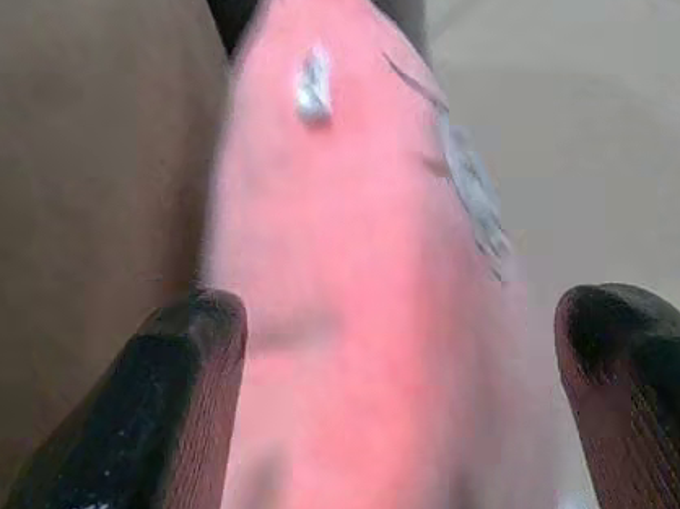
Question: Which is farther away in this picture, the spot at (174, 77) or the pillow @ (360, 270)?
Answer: The spot at (174, 77).

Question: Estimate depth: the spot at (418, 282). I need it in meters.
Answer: 0.200 m.

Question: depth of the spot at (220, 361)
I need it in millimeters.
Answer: 85 mm.

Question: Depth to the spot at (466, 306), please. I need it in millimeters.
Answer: 214 mm.

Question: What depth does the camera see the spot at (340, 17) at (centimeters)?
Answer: 25.8 cm.

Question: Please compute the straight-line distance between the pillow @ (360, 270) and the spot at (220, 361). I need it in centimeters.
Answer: 11.7 cm.

